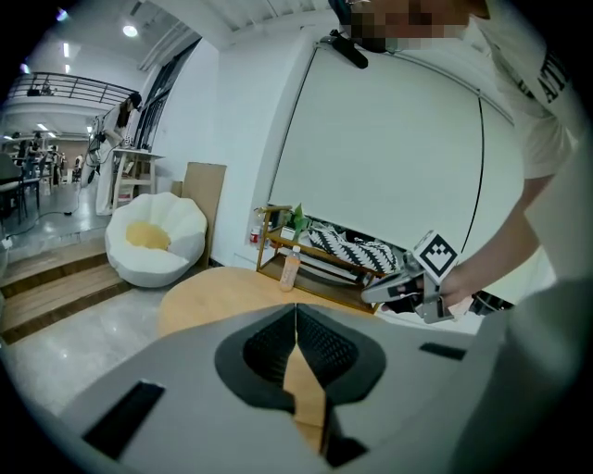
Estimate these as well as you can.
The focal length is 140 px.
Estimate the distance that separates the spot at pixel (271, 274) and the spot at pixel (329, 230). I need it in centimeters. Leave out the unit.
40.2
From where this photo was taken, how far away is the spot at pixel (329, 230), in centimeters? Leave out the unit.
77.9
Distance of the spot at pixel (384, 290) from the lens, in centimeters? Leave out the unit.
22.5
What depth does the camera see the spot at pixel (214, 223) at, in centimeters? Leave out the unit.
120.3
